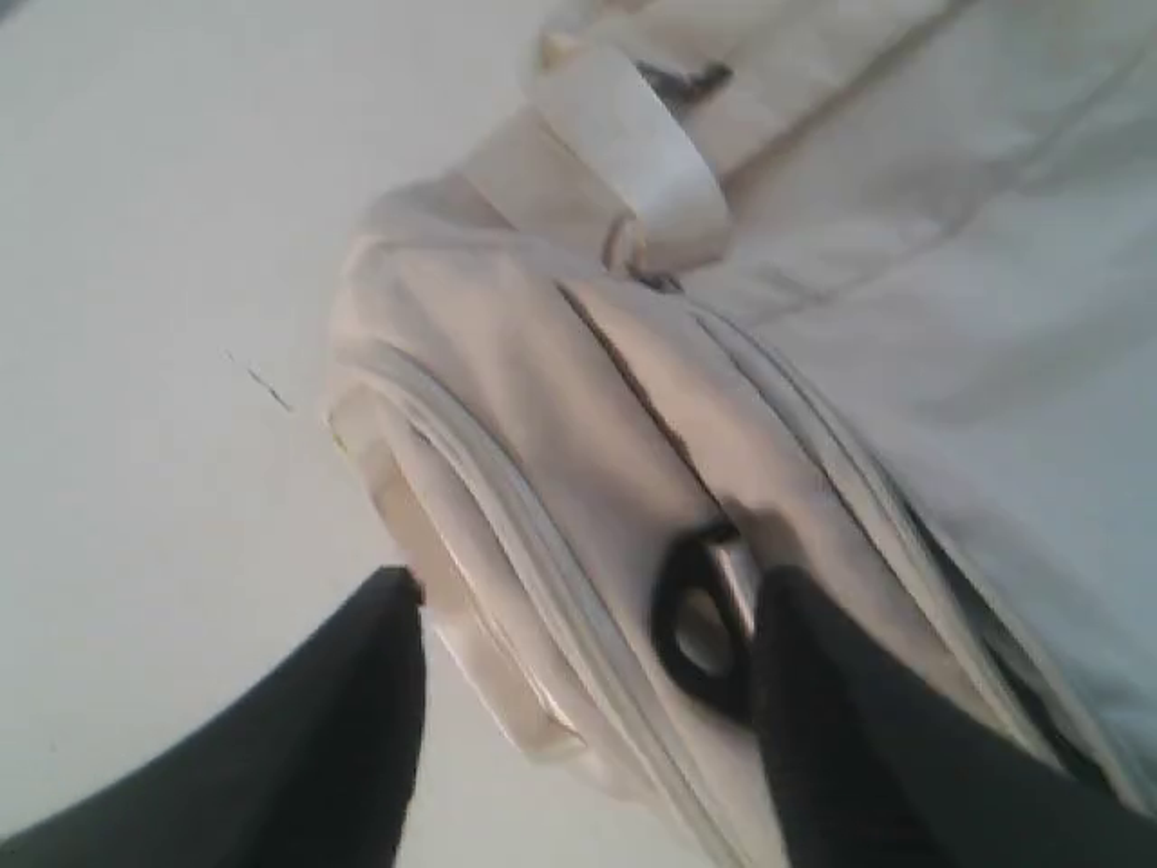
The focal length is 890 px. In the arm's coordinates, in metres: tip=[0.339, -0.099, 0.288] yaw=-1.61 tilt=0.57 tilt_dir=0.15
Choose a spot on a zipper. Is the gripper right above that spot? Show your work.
Zipper: pixel (575, 615)
Where the gripper would land: (627, 606)
Gap right in the picture ≈ -0.012 m
Gap up in the picture ≈ -0.001 m
Picture right, in the arm's axes = (cos(yaw), sin(yaw)) = (cos(-1.61), sin(-1.61)) = (-0.039, -0.999)
Picture up, in the arm's axes = (-sin(yaw), cos(yaw)) = (0.999, -0.039)
Move = gap right × picture right + gap up × picture up = -0.012 × (-0.039, -0.999) + (-0.001) × (0.999, -0.039) = (-0.001, 0.012) m
New position = tip + move = (0.339, -0.099) + (-0.001, 0.012) = (0.338, -0.087) m
Length of the move = √((-0.001)² + 0.012²) = 0.012 m
Lined up (within 0.02 m)? 0.012 < 0.02, so yes
